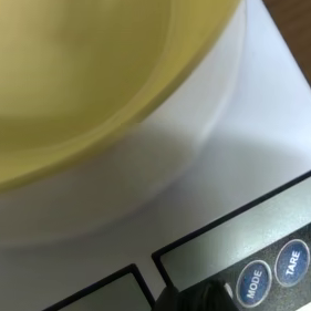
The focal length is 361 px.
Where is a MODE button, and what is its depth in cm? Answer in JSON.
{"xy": [249, 282], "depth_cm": 11.5}
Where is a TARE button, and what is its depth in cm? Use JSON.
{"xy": [291, 262], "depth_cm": 11.6}
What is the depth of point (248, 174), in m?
0.12
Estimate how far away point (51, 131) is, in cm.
9.2
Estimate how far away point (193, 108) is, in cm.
11.0
